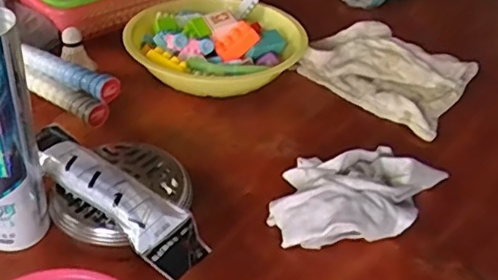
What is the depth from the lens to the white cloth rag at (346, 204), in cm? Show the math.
Opposite edges: (269, 203), (447, 177)
Physical span parallel to the image plane ~ 19.0 cm
Apparent span = sqrt((447 - 269)**2 + (203 - 177)**2) = 180 px
Focal length ~ 570 px
Distance = focal length * physical span / apparent span = 570 * 19.0 / 180 = 60.2 cm
